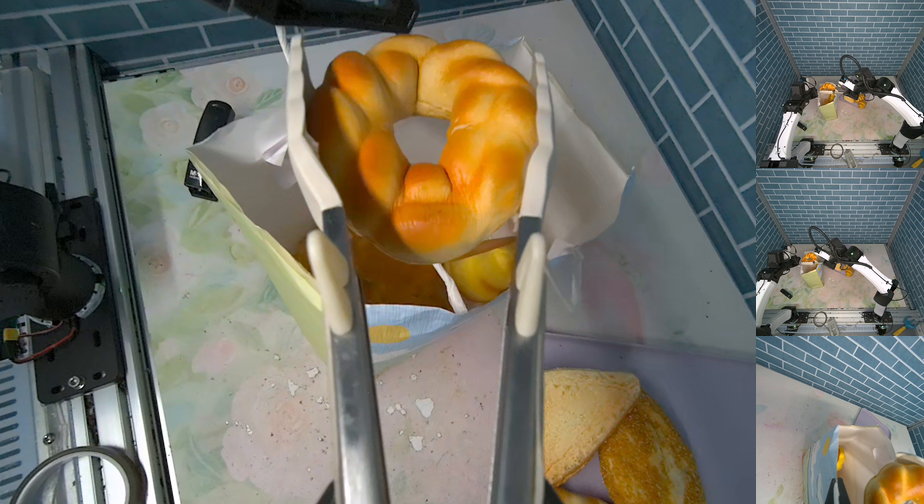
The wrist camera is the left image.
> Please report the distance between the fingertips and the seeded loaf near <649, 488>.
38.9 cm.
